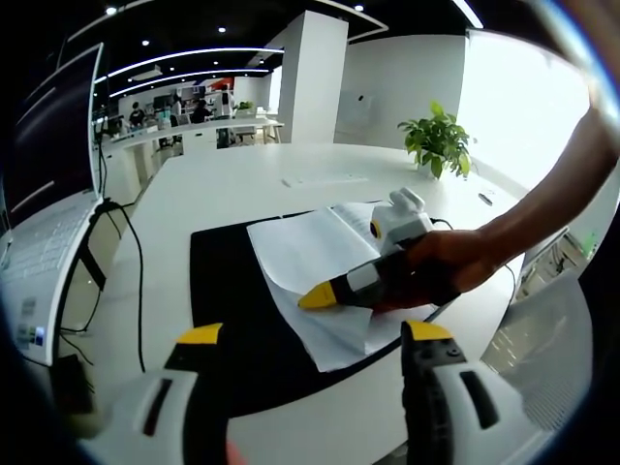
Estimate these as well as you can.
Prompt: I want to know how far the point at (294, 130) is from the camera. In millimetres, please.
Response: It's 2651 mm away.

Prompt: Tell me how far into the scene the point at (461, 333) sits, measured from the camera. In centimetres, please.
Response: Roughly 21.0 cm from the viewpoint.

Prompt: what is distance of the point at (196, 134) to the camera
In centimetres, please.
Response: 178.0 cm, roughly.

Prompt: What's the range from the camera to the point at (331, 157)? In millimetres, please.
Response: Somewhere near 879 mm.

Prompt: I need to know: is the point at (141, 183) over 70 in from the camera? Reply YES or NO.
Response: YES.

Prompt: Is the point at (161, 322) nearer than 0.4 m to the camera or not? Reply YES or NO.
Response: YES.

